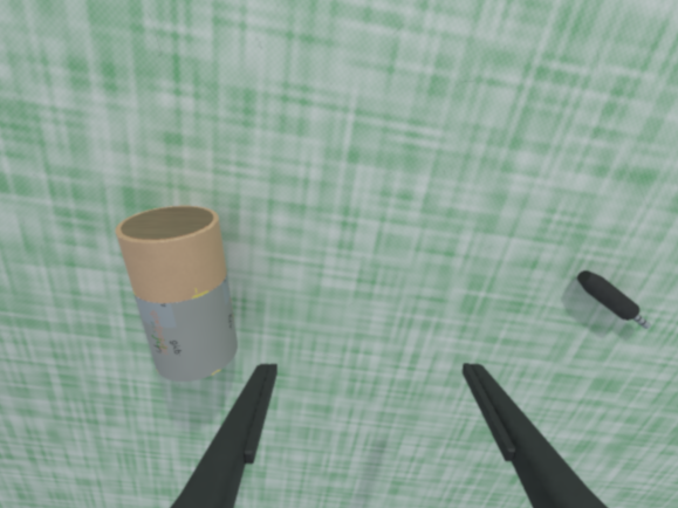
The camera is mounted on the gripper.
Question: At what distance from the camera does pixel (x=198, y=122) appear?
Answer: I'd say 0.13 meters.

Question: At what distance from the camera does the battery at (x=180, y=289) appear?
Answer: I'd say 0.13 meters.

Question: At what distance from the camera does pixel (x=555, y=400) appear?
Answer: I'd say 0.19 meters.

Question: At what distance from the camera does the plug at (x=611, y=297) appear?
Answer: I'd say 0.15 meters.

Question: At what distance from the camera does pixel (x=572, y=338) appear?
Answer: I'd say 0.17 meters.

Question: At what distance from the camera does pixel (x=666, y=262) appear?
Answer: I'd say 0.15 meters.

